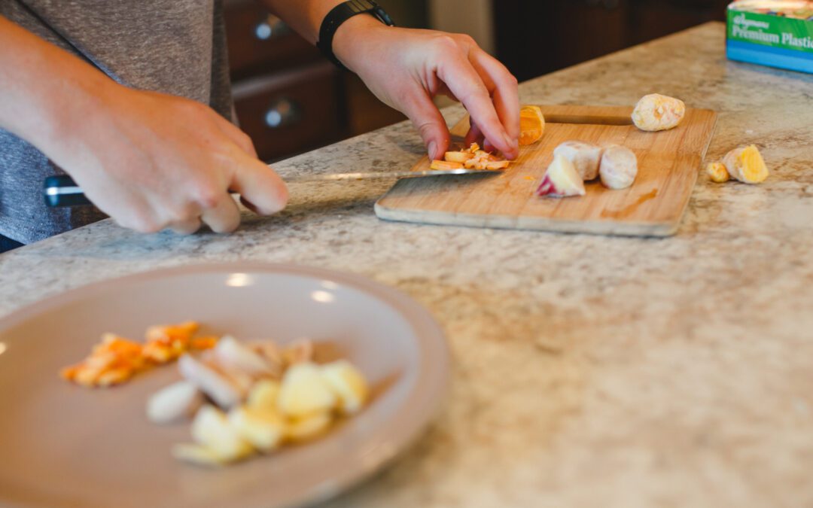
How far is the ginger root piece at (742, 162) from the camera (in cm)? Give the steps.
Opposite edges: (737, 147), (757, 184)
Real span ~ 4.7 cm
Span in pixels = sqrt((757 - 737)**2 + (184 - 147)**2) = 42 px
Focal length ~ 820 px
Distance from the camera = focal length * real span / span in pixels = 820 * 4.7 / 42 = 91.8 cm
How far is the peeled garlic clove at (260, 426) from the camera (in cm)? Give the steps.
Opposite edges: (229, 422), (284, 422)
Real span ~ 3.6 cm
Span in pixels = 284 - 229 = 55 px
Distance from the camera = focal length * real span / span in pixels = 820 * 3.6 / 55 = 53.7 cm
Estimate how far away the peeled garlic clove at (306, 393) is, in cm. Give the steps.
Opposite edges: (277, 399), (337, 399)
Real span ~ 4.1 cm
Span in pixels = 337 - 277 = 60 px
Distance from the camera = focal length * real span / span in pixels = 820 * 4.1 / 60 = 56.0 cm
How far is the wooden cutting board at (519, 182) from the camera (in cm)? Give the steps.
Opposite edges: (392, 187), (693, 191)
Real span ~ 33.6 cm
Span in pixels = sqrt((693 - 392)**2 + (191 - 187)**2) = 301 px
Distance from the camera = focal length * real span / span in pixels = 820 * 33.6 / 301 = 91.5 cm
